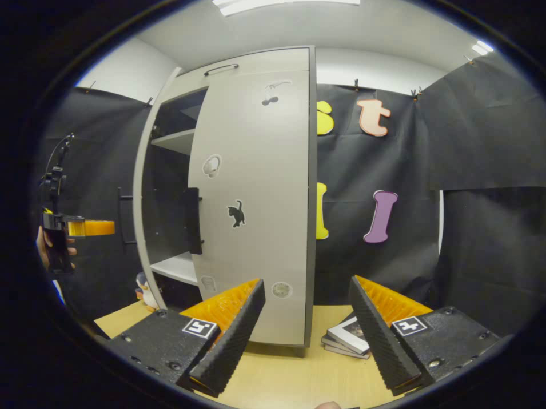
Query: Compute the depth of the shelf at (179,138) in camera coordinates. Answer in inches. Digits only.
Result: 19.0
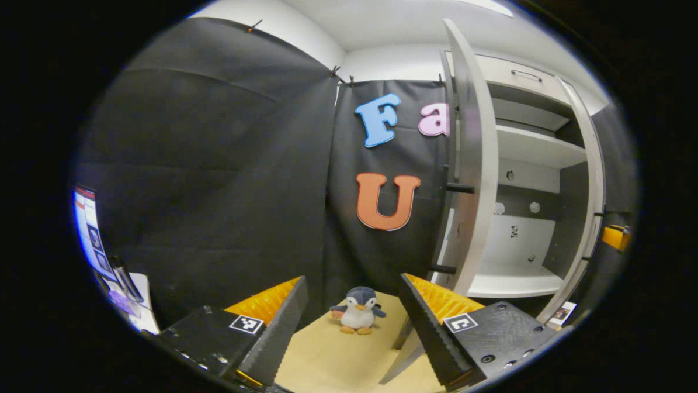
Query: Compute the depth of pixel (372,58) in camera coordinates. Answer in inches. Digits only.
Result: 44.1
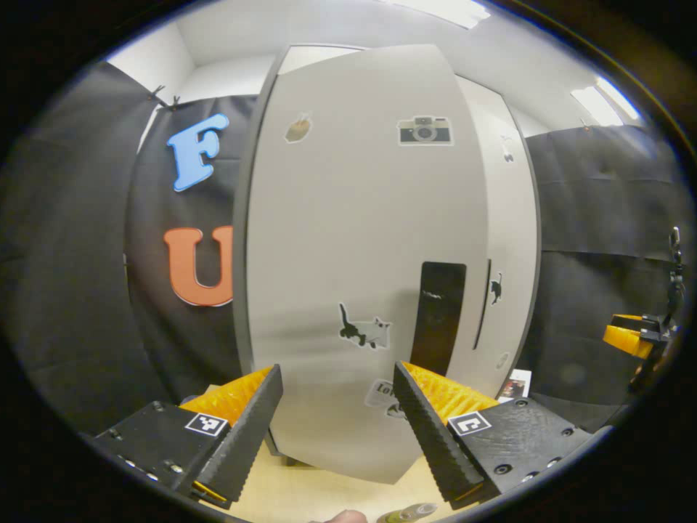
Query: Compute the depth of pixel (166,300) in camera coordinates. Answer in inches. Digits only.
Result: 20.5
